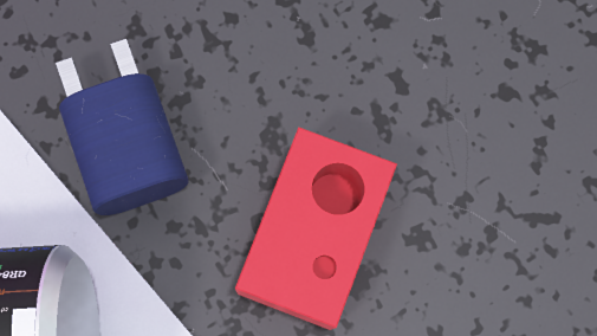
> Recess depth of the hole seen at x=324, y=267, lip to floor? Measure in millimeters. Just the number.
4
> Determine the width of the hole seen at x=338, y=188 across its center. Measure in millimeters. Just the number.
19
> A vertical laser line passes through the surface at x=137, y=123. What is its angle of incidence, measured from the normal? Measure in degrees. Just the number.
6
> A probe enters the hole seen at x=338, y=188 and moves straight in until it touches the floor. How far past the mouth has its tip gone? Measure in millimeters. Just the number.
17
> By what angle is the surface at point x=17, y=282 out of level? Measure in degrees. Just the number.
35
